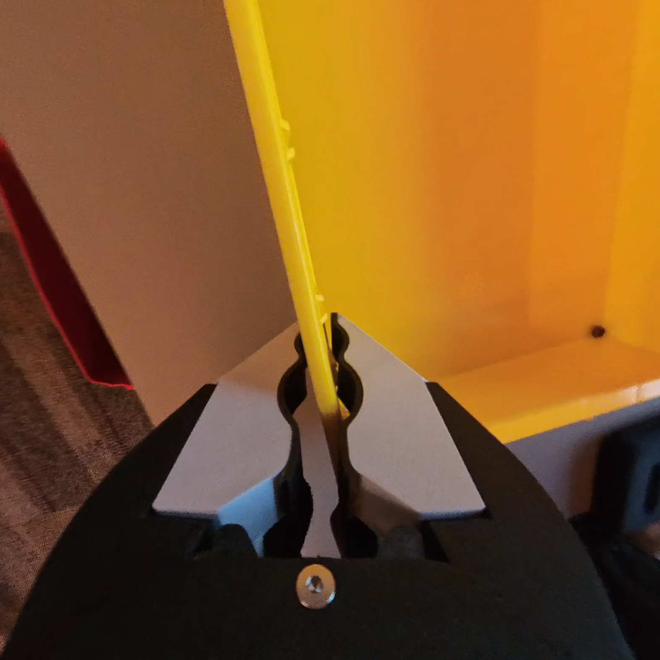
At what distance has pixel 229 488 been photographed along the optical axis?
6.6cm

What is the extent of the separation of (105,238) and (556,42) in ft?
0.752

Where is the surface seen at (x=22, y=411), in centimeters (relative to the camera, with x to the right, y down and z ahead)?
(-79.1, 21.1, 85.3)

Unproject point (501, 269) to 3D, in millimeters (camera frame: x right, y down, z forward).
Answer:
(99, -35, 200)

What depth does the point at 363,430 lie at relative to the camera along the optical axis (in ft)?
0.260

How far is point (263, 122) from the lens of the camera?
0.263 feet

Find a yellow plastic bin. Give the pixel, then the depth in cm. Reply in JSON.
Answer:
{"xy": [469, 142], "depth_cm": 17.6}

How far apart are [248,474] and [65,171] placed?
6.05 inches

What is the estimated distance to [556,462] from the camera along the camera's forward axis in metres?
0.259

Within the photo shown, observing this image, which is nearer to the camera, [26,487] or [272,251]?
[272,251]

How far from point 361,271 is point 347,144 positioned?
2.33 inches

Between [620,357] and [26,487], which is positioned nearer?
[620,357]

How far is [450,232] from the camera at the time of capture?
0.187 metres

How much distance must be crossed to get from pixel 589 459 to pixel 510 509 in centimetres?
27.4

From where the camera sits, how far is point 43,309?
797 millimetres

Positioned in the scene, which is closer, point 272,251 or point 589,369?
point 272,251

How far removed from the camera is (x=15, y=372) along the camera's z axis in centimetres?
82.3

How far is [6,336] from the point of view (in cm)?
79.7
